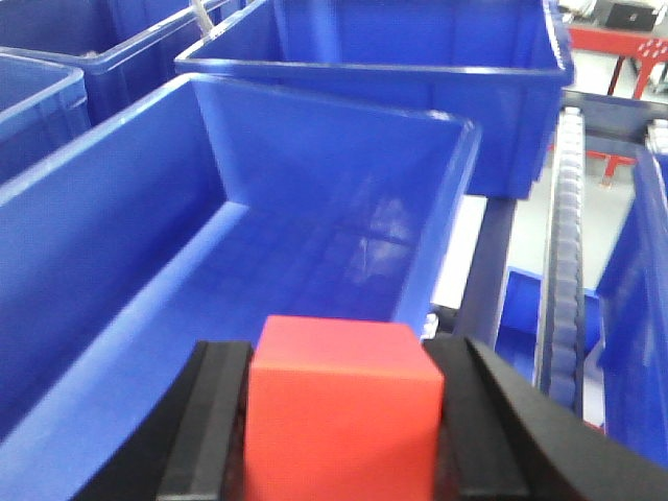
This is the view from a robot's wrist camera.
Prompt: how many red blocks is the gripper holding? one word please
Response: one

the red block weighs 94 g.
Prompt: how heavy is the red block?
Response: 94 g

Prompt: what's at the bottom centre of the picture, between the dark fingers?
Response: a red block

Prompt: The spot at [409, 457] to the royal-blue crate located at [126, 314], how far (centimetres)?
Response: 50.8 cm

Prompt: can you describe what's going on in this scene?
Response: a gripper with dark fingers is holding a red block near an empty blue bin. more blue bins sit around it, and there's a metal strip with a row of holes running along the right side.

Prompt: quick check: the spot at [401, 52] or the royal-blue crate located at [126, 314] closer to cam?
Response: the royal-blue crate located at [126, 314]

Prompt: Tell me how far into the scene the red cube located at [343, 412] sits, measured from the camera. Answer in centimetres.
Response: 9.1 cm

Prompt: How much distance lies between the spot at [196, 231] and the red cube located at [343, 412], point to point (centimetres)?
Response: 59.5 cm

